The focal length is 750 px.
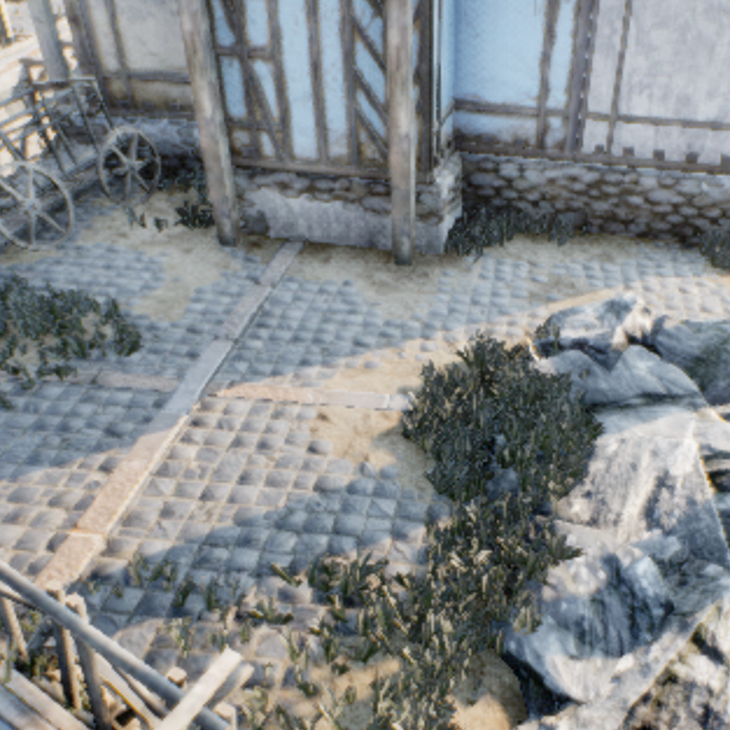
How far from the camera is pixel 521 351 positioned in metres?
8.55

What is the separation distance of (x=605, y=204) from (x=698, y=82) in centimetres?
202

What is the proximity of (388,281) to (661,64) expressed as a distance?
15.7 feet

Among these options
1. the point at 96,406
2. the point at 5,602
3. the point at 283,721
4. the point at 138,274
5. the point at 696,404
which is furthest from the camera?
the point at 138,274

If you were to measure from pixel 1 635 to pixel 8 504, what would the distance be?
1536 millimetres

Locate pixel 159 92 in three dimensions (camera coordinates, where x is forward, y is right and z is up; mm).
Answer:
(13232, -3234, 4391)

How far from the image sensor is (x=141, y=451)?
723 cm

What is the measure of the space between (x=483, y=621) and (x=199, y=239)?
7.95 metres

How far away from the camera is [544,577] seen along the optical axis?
5413mm

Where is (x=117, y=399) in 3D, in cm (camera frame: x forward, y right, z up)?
(808, -247, -41)

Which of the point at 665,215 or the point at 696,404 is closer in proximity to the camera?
the point at 696,404

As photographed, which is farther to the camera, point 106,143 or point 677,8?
point 106,143

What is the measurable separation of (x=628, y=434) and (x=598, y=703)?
288 centimetres

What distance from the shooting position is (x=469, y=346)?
326 inches

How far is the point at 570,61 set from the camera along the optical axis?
10515mm

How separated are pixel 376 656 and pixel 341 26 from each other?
7.75m

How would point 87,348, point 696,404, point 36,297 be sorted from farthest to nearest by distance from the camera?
point 36,297, point 87,348, point 696,404

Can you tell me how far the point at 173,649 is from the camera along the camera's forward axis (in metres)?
5.35

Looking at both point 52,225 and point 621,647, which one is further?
point 52,225

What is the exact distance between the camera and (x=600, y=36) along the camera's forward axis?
1023cm

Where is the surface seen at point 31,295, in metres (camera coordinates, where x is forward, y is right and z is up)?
(9.76, -3.94, 0.78)

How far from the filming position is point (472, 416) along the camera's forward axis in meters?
6.90

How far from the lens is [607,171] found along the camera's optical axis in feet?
35.8
